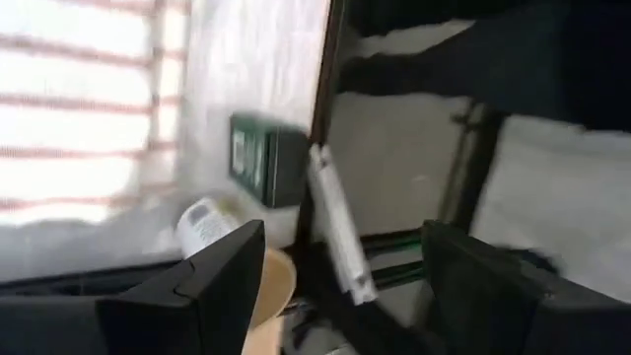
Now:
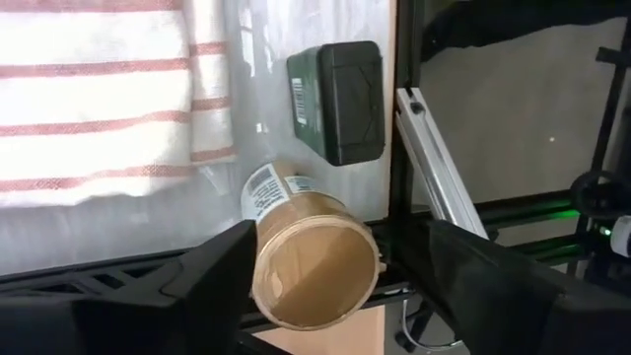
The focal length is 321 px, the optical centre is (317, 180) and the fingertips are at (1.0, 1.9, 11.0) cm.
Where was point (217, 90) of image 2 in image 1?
[170, 134]
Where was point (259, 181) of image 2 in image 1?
[200, 215]
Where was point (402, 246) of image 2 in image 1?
[304, 268]
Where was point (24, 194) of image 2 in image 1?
out of view
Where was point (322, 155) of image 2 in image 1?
[258, 198]
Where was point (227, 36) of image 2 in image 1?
[184, 93]
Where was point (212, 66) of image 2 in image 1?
[169, 115]
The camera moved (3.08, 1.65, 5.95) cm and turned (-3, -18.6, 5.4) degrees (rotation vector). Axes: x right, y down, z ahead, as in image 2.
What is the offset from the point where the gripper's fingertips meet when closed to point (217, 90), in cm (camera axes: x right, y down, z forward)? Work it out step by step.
Same point in image 1: (170, 134)
Lens distortion: small
With the camera's turn undone = (170, 134) rotated by (3, 18.6, -5.4) degrees = (278, 130)
Disparity in x = 278 - 217 = 61 px
Pixels from centre = 278 - 317 = -39 px
Depth = (focal length × move right - pixels from centre × move ahead) / disparity = (321 × 3.08 - (-39) × 5.95) / 61 = (988.68 - (-232.05)) / 61 = 1220.73 / 61 = 20.0 cm
Right of the camera = (x - centre x) × depth / focal length = (217 - 317) × 20.0 / 321 = -6.2 cm
Down from the camera = (y - centre y) × depth / focal length = (90 - 180) × 20.0 / 321 = -5.6 cm
From the fingertips = (right, down, depth) - fingertips = (-6.2, -5.6, 20.0) - (1.0, 1.9, 11.0) = (-7.2, -7.5, 9.0) cm
Would closing now pinch that exact spot? no
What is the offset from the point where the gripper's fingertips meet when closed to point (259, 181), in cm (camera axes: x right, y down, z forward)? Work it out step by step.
Same point in image 1: (200, 215)
Lens distortion: small
With the camera's turn undone = (200, 215) rotated by (3, 18.6, -5.4) degrees = (312, 202)
Disparity in x = 312 - 259 = 53 px
Pixels from centre = 312 - 317 = -5 px
Depth = (focal length × move right - pixels from centre × move ahead) / disparity = (321 × 3.08 - (-5) × 5.95) / 53 = (988.68 - (-29.75)) / 53 = 1018.43 / 53 = 19.2 cm
Right of the camera = (x - centre x) × depth / focal length = (259 - 317) × 19.2 / 321 = -3.5 cm
Down from the camera = (y - centre y) × depth / focal length = (181 - 180) × 19.2 / 321 = 0.1 cm
From the fingertips = (right, down, depth) - fingertips = (-3.5, 0.1, 19.2) - (1.0, 1.9, 11.0) = (-4.5, -1.8, 8.2) cm
Would closing now pinch that exact spot? no
